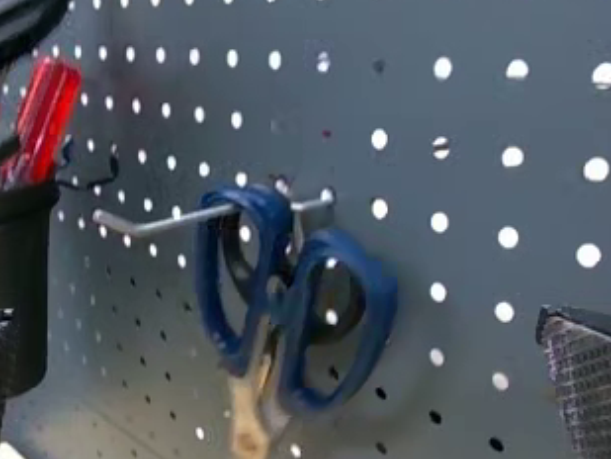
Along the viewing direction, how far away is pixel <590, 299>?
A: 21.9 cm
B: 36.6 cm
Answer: A
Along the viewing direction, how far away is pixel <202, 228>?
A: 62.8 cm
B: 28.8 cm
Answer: B
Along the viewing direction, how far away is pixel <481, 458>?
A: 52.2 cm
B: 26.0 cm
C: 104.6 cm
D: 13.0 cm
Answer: B
